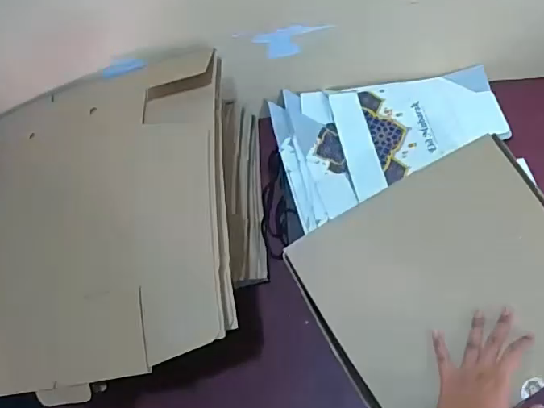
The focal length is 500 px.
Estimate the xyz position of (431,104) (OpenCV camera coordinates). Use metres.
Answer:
(0.243, -0.159, 0.741)

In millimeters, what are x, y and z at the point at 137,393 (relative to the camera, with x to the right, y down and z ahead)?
(-230, 273, 717)

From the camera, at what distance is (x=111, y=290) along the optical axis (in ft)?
1.841

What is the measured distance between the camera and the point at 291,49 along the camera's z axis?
69.3 centimetres

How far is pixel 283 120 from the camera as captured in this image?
31.14 inches

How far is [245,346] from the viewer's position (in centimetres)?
68.0

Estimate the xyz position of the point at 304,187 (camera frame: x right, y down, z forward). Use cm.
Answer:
(4.7, -2.3, 73.4)

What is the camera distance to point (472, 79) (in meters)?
0.743

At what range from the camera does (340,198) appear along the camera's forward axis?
0.708 metres

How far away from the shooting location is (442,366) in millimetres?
487

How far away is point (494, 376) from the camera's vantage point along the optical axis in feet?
1.486

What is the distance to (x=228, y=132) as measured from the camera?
76.0cm
